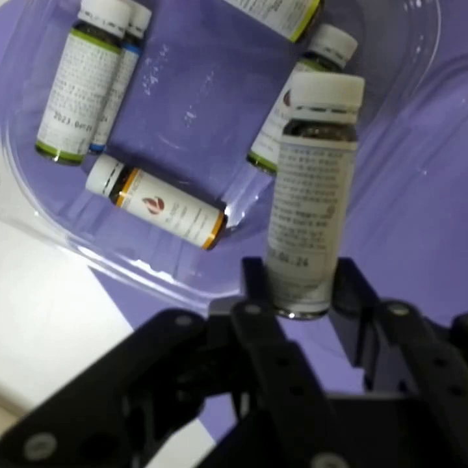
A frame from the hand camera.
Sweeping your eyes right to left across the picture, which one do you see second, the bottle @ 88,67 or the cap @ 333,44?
the bottle
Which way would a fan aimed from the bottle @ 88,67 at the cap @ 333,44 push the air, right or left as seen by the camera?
right
